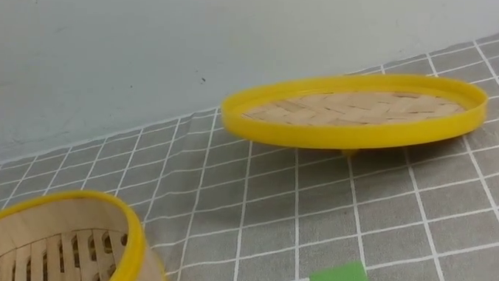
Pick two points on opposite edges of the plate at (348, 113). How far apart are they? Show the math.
Actual span ~ 20.4 cm
Edges: (222, 116), (486, 111)
Span in pixels = sqrt((486 - 222)**2 + (116 - 111)**2) = 264 px
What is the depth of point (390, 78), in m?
0.649
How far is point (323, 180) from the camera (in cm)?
57.2
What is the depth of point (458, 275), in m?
0.427
